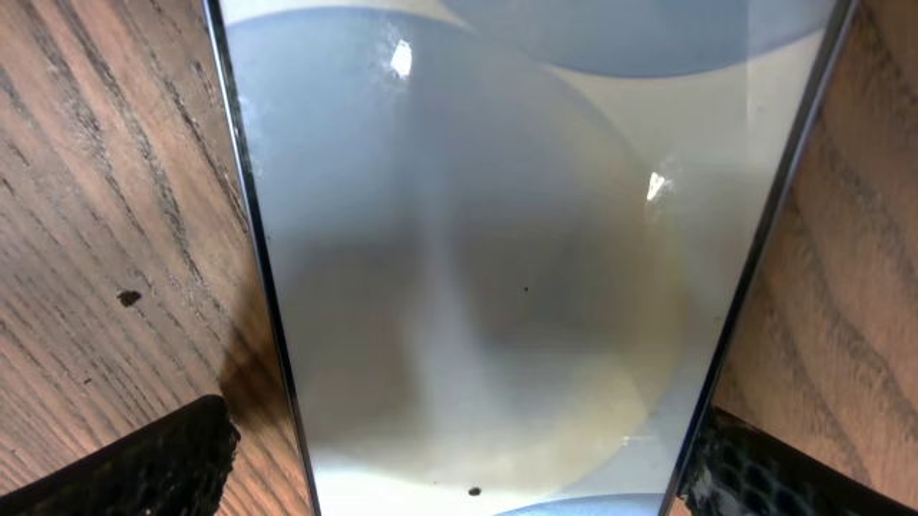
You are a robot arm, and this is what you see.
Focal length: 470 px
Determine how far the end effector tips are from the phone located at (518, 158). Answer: around 56 millimeters
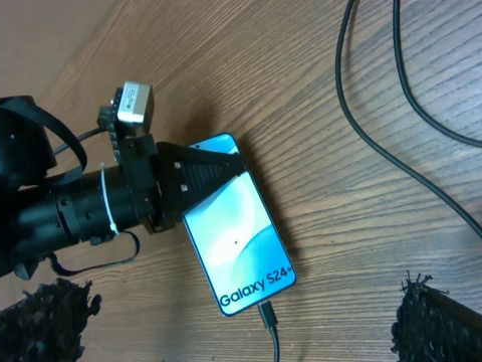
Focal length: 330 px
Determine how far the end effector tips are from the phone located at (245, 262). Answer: around 202 millimeters
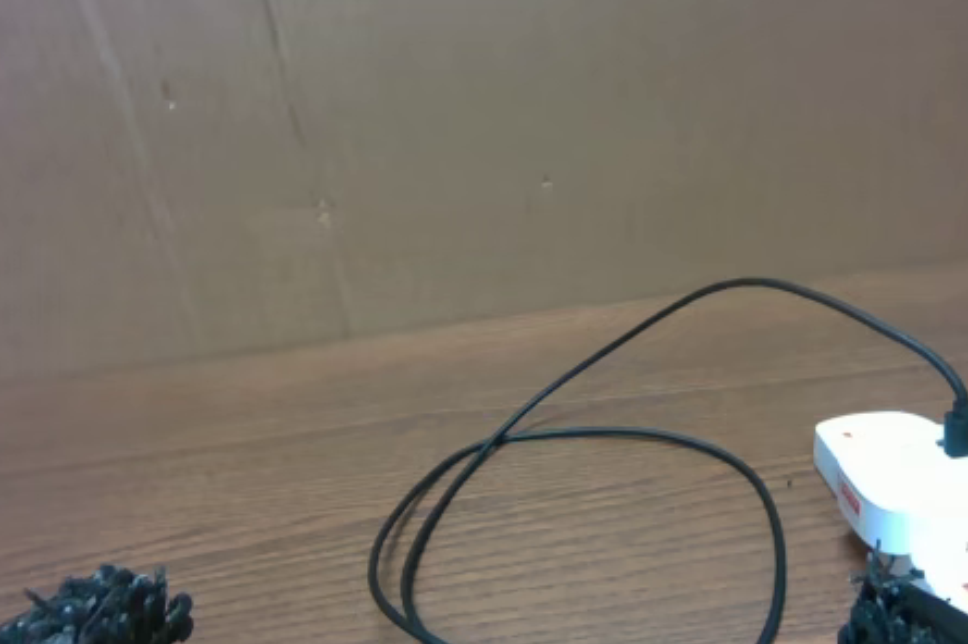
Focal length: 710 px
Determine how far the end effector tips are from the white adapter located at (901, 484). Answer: around 256 millimeters
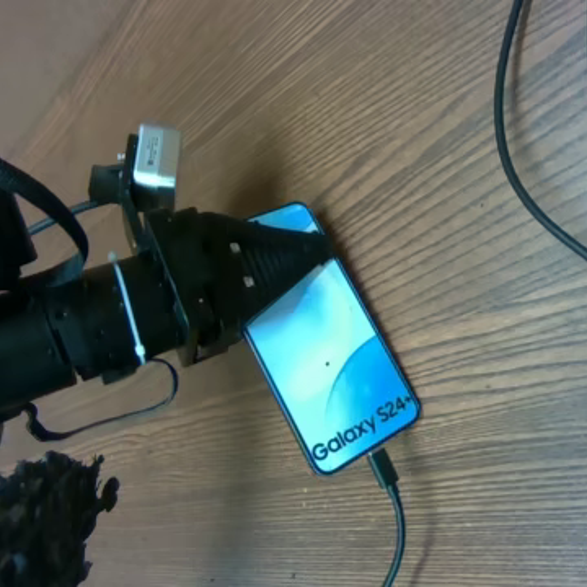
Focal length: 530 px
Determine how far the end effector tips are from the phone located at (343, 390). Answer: around 225 millimeters
